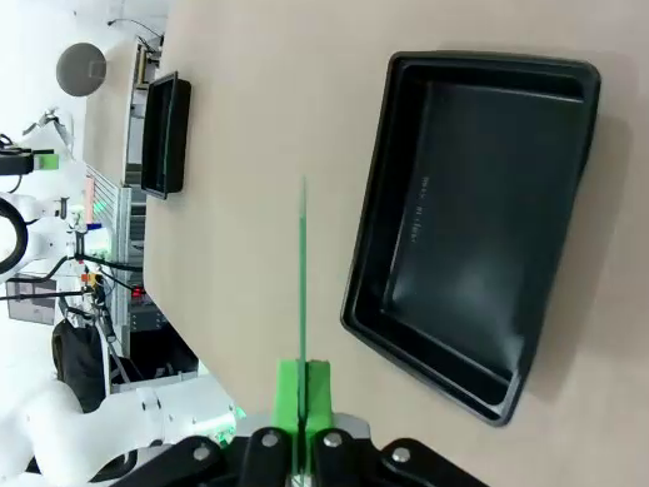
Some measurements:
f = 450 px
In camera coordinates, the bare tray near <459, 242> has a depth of 27 cm.
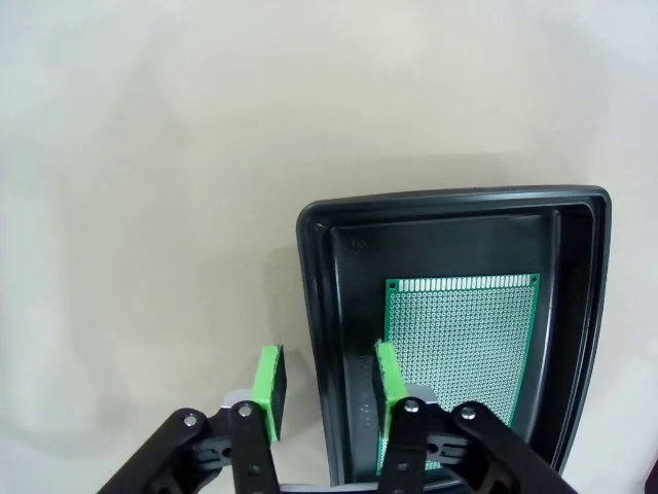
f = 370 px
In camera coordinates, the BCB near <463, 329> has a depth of 17 cm.
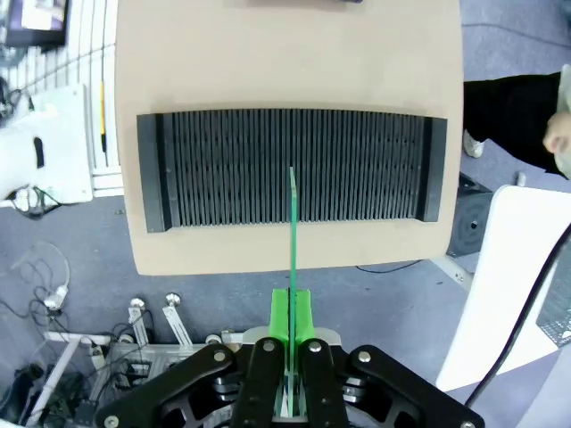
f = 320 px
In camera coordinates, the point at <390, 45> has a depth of 45 cm.
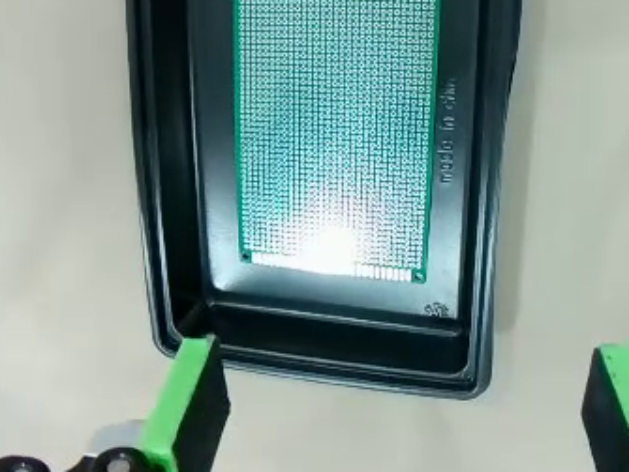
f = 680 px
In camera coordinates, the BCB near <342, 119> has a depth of 25 cm.
